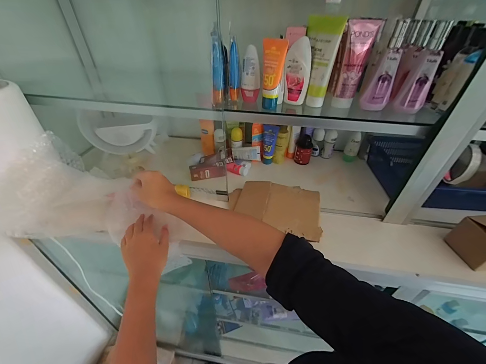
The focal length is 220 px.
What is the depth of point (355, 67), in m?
0.427
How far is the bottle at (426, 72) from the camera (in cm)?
42.4
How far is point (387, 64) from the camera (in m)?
0.418
